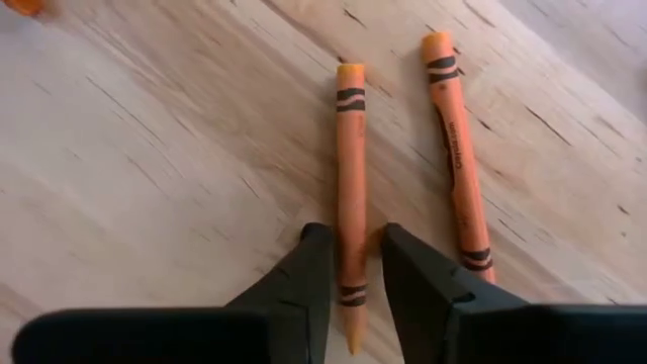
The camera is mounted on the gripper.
1. Tell me if the spot at pixel (338, 232) is nearer to the camera than 14 cm.
1: Yes
2: No
1
2. Please report the distance between the lens and the spot at pixel (549, 146).
1: 5.7 cm
2: 17.7 cm
3: 10.1 cm
3
3. For this image, determine the depth of the spot at pixel (194, 29).
1: 6.3 cm
2: 9.2 cm
2
4. What's the depth of the spot at pixel (418, 311) in this frame?
1: 7.4 cm
2: 5.3 cm
3: 3.8 cm
4: 10.4 cm
1
5. the camera and the spot at pixel (333, 82) less than 6.7 cm apart?
1: No
2: Yes
1
6. Checking: how far is the spot at pixel (403, 29) from my camera right now?
1: 2.6 cm
2: 4.9 cm
3: 18.2 cm
4: 9.5 cm
4
7. Let me know the depth of the spot at pixel (36, 167).
1: 19.8 cm
2: 9.3 cm
2
